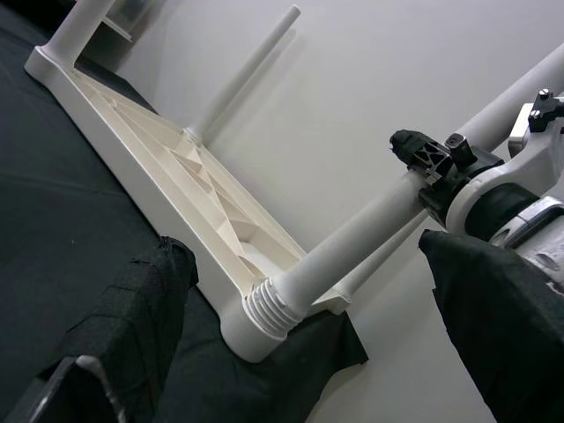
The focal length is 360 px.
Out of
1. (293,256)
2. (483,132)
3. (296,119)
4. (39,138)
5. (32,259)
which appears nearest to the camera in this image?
(32,259)

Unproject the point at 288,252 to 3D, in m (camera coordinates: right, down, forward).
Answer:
(0.005, 0.069, 0.613)

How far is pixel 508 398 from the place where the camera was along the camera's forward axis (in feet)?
0.227

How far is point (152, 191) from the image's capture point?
40.0cm

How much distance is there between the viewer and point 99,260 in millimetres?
276

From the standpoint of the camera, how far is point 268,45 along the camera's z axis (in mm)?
757

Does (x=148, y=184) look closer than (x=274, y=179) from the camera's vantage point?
Yes

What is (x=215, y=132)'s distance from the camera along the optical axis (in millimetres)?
806

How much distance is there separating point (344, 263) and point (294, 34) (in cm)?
63.1

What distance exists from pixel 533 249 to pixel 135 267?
0.225m

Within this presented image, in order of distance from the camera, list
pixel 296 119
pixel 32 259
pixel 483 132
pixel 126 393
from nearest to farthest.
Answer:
pixel 126 393, pixel 32 259, pixel 483 132, pixel 296 119

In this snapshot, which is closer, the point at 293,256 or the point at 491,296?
the point at 491,296

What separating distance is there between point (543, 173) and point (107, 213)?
36.3cm

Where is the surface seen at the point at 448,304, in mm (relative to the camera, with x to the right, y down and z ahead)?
(41, 23, 89)

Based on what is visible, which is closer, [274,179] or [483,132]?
[483,132]

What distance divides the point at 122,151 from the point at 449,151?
0.354 metres

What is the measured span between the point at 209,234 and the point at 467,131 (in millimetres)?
275

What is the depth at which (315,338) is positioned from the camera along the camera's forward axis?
0.476m

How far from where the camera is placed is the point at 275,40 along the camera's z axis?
0.758m

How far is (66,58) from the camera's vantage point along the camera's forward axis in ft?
1.590

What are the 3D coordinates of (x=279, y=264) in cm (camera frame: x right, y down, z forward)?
(-1.0, 8.9, 60.5)

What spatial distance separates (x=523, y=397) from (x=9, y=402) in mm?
195

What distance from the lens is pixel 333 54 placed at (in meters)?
0.745
